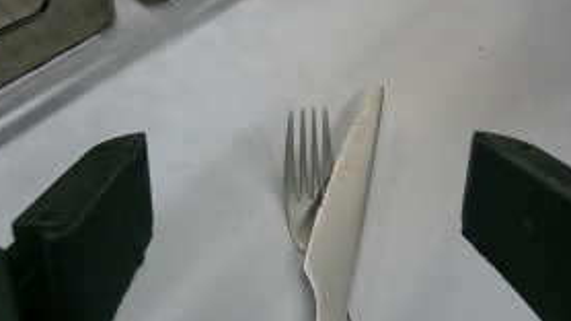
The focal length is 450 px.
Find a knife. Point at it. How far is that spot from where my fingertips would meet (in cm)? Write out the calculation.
Where the fingertips would meet: at (313, 153), depth ≈ 11.2 cm
Knife: at (335, 239), depth ≈ 18.9 cm
Ahead = object depth − fingertip depth = 18.9 − 11.2 = 7.7 cm
Right of the fingertips ≈ 1.7 cm
Down from the fingertips ≈ 4.1 cm
Straight-line distance = √(ahead² + right² + down²) = √(7.7² + 1.7² + 4.1²) = 8.9 cm
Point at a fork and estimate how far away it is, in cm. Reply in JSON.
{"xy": [305, 177], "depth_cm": 20.1}
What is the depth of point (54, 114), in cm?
19.3
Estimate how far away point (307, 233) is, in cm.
18.9
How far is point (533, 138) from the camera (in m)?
0.242
